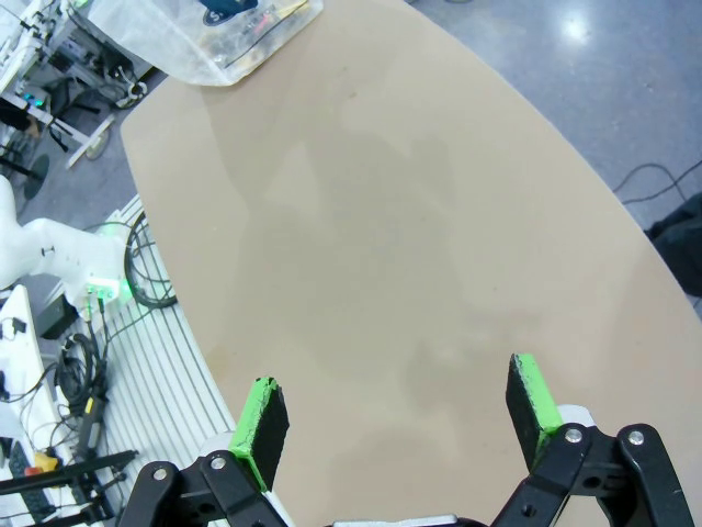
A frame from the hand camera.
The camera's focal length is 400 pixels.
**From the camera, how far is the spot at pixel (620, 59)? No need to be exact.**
83 cm

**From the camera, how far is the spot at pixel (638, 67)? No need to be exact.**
81 cm

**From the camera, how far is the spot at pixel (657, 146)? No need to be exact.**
77 cm

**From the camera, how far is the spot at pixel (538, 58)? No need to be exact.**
92 cm

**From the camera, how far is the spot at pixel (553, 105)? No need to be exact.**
89 cm

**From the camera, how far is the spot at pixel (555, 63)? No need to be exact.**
90 cm

